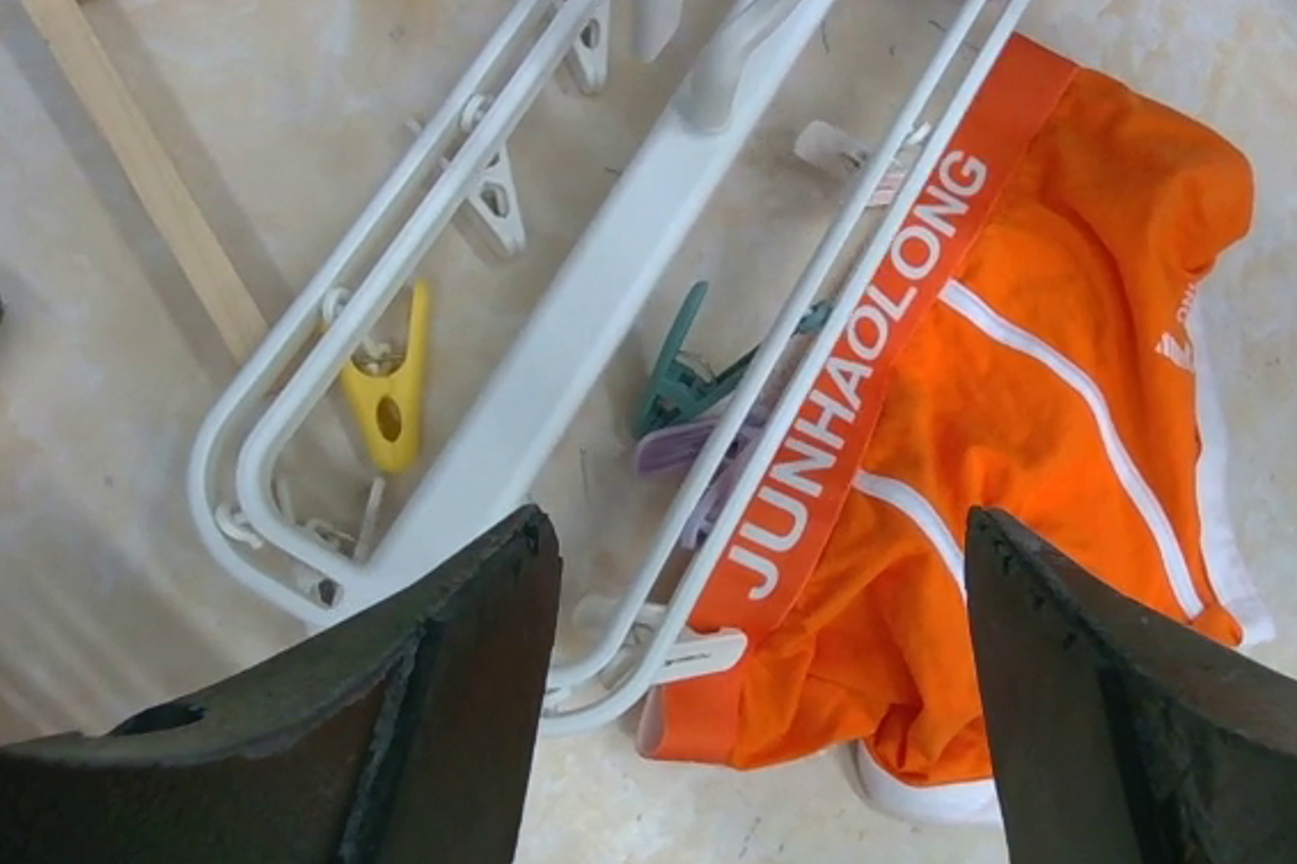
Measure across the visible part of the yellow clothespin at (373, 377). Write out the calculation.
Physical size ≈ 2.4 cm
Opposite edges: (340, 376), (422, 380)
Apparent size = sqrt((422 - 340)^2 + (380 - 376)^2) = 82 px
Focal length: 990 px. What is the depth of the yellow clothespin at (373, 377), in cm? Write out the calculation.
Depth = focal length * physical size / apparent size = 990 * 2.4 / 82 = 29.0 cm
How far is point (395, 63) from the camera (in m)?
0.324
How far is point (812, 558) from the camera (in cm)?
30.7
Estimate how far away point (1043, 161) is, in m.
0.376
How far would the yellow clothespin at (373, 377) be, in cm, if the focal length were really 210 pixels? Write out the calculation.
Depth = focal length * physical size / apparent size = 210 * 2.4 / 82 = 6.1 cm
